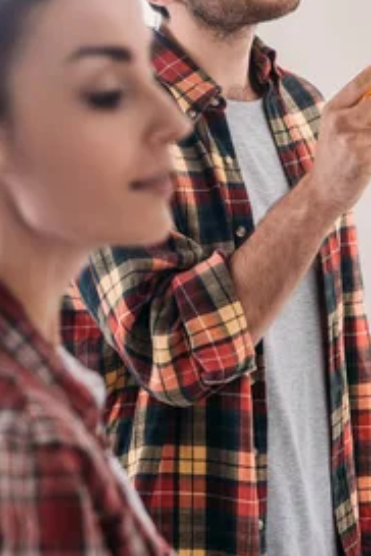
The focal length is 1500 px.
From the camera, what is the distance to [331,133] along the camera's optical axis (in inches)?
58.0

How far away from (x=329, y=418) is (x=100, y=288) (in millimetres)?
322

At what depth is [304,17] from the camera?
95.8 inches

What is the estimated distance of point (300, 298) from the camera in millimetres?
1754

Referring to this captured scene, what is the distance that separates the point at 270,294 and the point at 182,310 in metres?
0.09

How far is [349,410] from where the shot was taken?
1792 millimetres

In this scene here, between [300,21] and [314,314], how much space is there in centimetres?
81

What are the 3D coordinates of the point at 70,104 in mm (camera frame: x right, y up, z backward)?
(-68, 102, -904)

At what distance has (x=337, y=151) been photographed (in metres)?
1.47

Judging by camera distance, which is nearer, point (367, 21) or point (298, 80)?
point (298, 80)

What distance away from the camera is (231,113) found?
1.79 meters

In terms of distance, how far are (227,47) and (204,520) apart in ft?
1.80

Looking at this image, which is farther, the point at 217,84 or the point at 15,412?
the point at 217,84

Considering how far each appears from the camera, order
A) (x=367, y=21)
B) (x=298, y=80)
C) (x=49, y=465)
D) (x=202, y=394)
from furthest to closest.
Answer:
1. (x=367, y=21)
2. (x=298, y=80)
3. (x=202, y=394)
4. (x=49, y=465)

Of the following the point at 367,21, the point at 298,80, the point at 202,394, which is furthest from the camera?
the point at 367,21

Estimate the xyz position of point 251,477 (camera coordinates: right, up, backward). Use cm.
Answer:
(7, -22, -164)

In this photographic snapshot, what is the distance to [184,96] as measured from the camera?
1.71 m

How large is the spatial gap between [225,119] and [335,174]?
0.30m

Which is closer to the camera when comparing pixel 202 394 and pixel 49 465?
pixel 49 465

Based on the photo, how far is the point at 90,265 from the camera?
5.43 feet

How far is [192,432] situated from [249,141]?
0.36m

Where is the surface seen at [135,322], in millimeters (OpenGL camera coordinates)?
(-53, -48, -1610)

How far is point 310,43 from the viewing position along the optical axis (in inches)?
95.9
